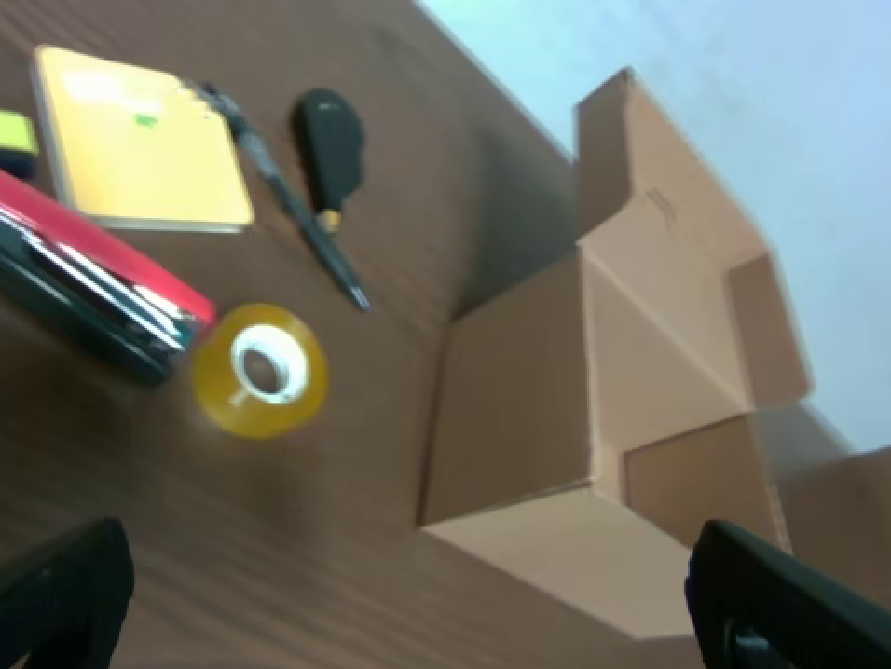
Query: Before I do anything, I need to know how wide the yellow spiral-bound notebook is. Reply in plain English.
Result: The real-world width of the yellow spiral-bound notebook is close to 8.2 cm.
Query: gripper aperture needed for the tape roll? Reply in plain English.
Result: Edge to edge, the tape roll spans 5.4 cm.
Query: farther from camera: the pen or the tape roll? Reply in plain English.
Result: Looking at the pen and the tape roll, the one further back is the pen.
